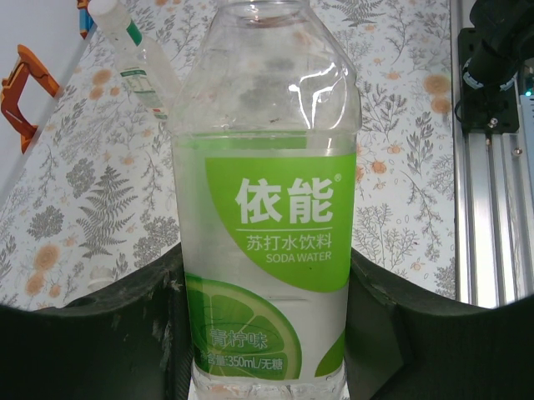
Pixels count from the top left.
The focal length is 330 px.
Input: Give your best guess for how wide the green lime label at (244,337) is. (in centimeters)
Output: 3.3 cm
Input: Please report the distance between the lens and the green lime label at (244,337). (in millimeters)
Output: 98 mm
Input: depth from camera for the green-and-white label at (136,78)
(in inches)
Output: 18.5 in
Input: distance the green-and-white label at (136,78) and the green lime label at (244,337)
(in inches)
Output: 18.4 in
